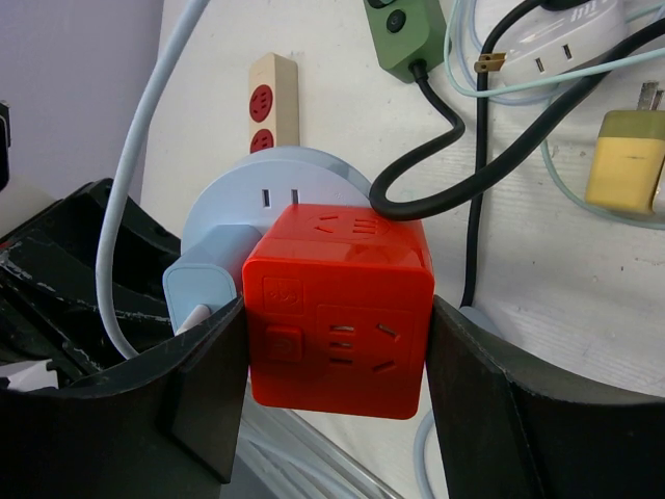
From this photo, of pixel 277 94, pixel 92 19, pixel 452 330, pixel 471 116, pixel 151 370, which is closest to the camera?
pixel 151 370

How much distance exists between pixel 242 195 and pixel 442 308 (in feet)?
0.322

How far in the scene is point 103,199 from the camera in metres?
0.216

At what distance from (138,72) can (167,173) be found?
200mm

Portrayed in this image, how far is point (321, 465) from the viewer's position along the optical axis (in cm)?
37.0

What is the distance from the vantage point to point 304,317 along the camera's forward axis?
12.8 cm

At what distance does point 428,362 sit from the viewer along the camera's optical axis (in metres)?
0.133

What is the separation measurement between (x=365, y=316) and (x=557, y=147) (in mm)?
188

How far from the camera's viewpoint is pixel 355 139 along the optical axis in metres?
0.353

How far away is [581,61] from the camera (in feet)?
0.702

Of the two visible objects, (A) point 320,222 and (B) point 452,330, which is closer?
(B) point 452,330

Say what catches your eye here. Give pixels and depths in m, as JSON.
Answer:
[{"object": "red cube plug", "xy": [338, 301], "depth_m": 0.125}, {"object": "socket", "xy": [234, 199], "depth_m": 0.178}]

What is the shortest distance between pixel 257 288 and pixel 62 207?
5.71 inches

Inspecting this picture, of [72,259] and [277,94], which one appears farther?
[277,94]

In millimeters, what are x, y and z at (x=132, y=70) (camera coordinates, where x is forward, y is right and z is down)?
(664, -343, -305)

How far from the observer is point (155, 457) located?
0.071 m

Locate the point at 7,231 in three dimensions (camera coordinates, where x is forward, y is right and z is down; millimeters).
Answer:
(193, -159, -12)

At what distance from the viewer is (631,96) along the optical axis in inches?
8.51
